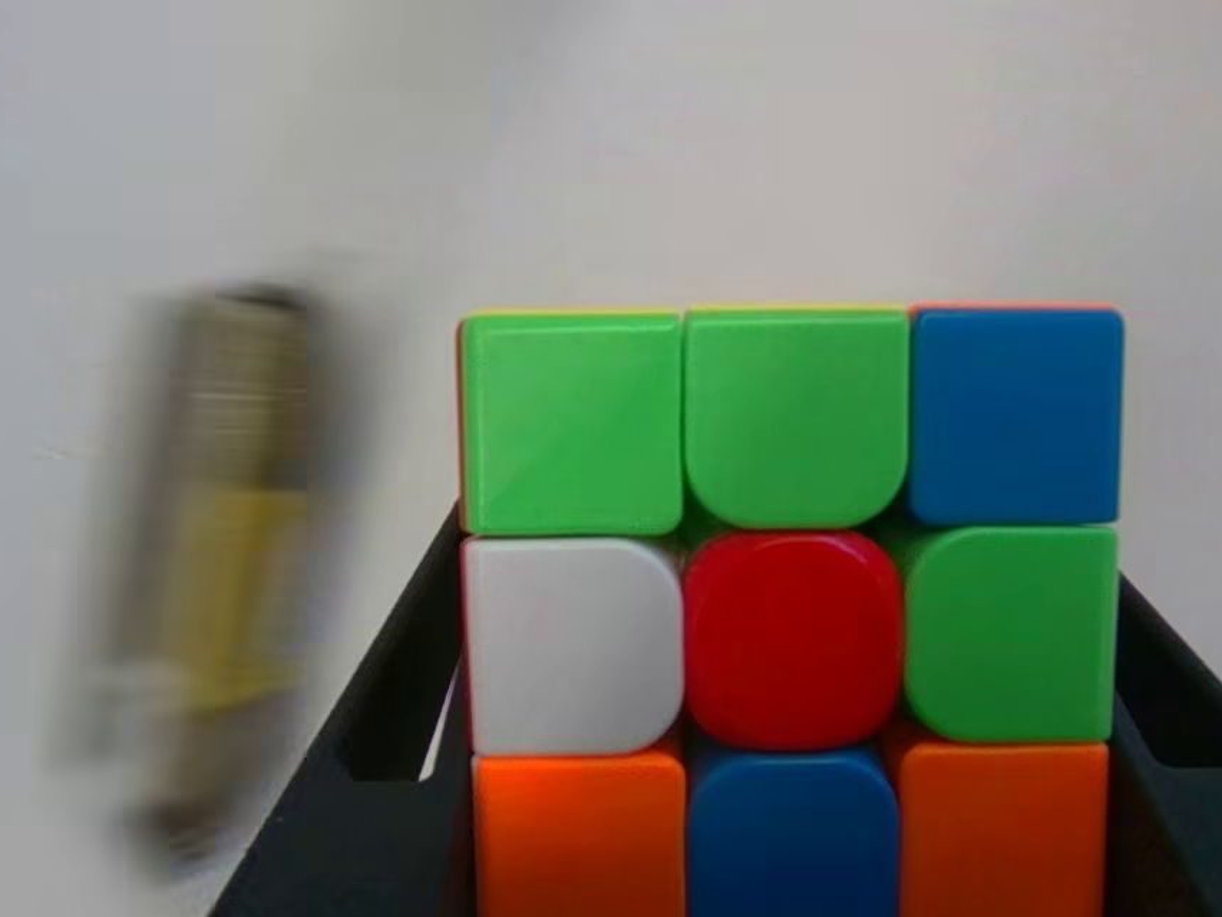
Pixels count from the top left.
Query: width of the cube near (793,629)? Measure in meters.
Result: 0.019
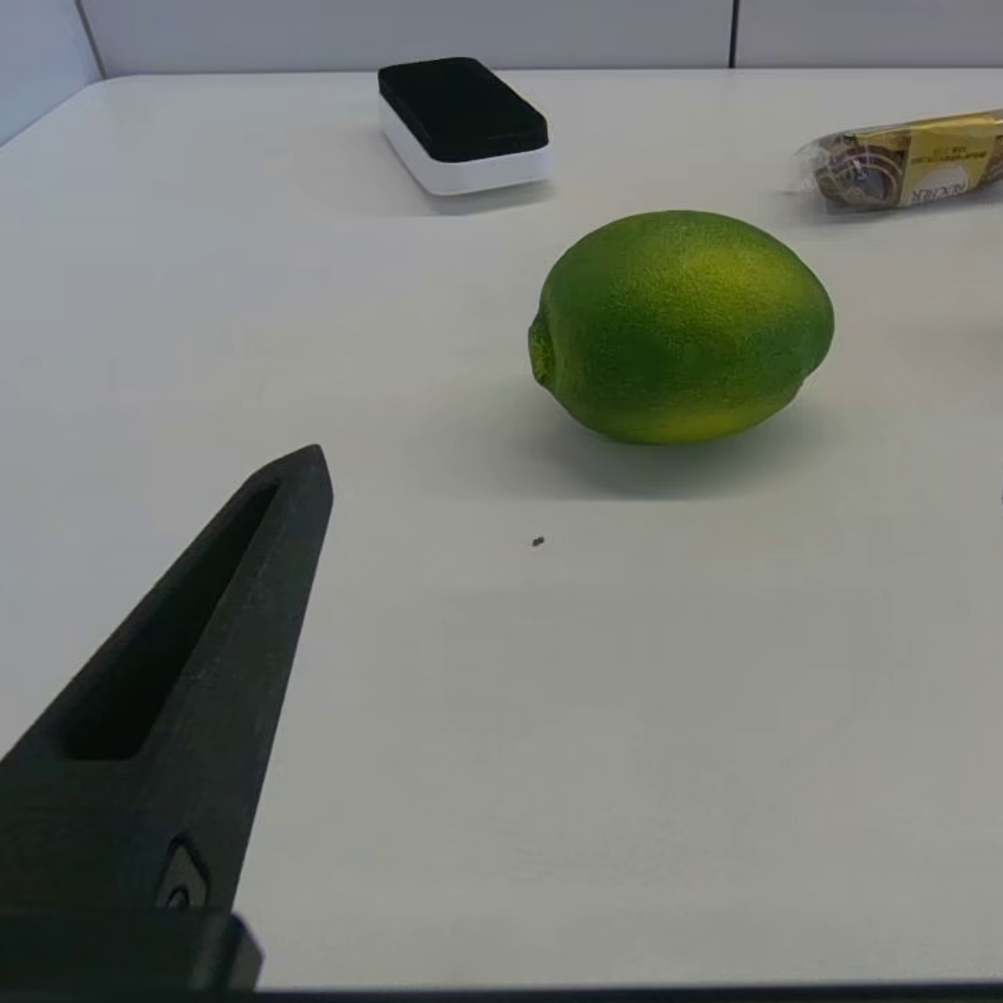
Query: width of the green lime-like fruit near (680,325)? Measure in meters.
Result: 0.086
